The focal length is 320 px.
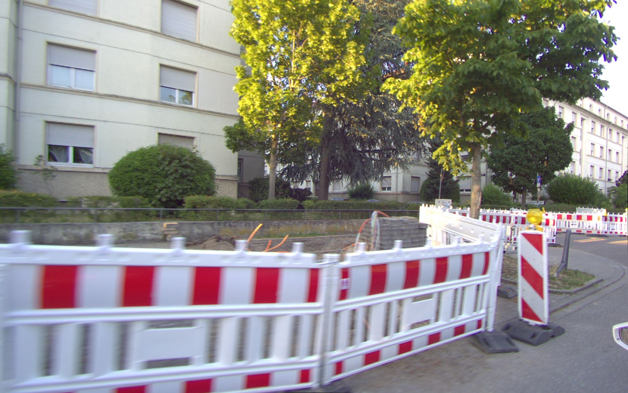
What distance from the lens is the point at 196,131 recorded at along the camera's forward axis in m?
15.4

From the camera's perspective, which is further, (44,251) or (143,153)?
(143,153)

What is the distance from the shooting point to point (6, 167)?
32.9 ft

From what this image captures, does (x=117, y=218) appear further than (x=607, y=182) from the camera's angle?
No

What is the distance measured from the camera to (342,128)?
1647 cm

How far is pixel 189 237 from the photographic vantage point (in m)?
8.15

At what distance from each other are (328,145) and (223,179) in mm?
5476

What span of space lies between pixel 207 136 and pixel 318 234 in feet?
27.9

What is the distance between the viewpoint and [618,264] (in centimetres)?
834

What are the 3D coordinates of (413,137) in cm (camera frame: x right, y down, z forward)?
(506, -305, 1674)

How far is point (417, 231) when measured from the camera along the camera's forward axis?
6322 millimetres

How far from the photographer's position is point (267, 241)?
8797 mm

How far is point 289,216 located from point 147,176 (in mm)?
4470

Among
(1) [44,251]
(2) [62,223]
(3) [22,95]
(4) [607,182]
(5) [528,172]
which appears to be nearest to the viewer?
(1) [44,251]

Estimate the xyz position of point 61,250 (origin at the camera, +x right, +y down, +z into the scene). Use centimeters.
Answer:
(-502, 98, 634)

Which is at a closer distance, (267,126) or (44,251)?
(44,251)

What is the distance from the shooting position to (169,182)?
9751 mm

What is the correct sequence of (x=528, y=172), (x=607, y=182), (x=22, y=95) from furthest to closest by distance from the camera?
1. (x=607, y=182)
2. (x=528, y=172)
3. (x=22, y=95)

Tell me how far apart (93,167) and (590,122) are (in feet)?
194

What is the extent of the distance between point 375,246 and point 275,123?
8.06 meters

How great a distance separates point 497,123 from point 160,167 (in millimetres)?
9170

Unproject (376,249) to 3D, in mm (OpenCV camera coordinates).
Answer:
(1119, 898, 5950)

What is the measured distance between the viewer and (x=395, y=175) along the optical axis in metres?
34.4
